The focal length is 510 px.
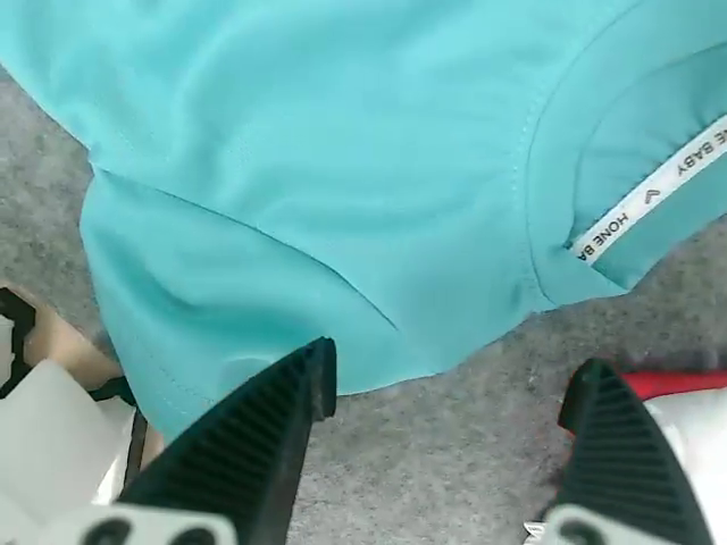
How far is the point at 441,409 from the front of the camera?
0.690 feet

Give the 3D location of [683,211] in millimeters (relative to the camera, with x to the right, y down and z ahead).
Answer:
(114, -19, 181)

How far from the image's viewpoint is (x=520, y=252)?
184mm

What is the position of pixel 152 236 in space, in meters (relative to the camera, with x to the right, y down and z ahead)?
(-0.070, -0.010, 0.177)

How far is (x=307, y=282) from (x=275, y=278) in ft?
0.038

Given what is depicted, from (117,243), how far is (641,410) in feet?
0.528

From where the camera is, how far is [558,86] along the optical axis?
0.163 metres

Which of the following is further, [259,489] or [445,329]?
[445,329]

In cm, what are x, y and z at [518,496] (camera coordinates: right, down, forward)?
(7.2, 10.3, 23.2)

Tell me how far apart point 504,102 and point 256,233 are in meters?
0.093

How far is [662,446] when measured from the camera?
0.297 ft

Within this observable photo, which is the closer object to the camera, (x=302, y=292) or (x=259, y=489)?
(x=259, y=489)

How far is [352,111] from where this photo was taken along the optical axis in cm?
16.3

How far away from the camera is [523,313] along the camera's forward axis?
0.194 metres

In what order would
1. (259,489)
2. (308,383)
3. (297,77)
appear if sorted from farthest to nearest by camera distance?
(297,77) → (308,383) → (259,489)

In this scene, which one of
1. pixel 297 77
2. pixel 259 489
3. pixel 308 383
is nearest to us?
pixel 259 489

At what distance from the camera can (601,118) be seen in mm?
167

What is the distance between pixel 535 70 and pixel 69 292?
17.7cm

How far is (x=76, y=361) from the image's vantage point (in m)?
0.200

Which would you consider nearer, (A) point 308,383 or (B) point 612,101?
(A) point 308,383

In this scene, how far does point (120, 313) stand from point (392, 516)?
14.7 cm

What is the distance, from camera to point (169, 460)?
8.7 cm

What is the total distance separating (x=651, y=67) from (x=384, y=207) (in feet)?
0.308
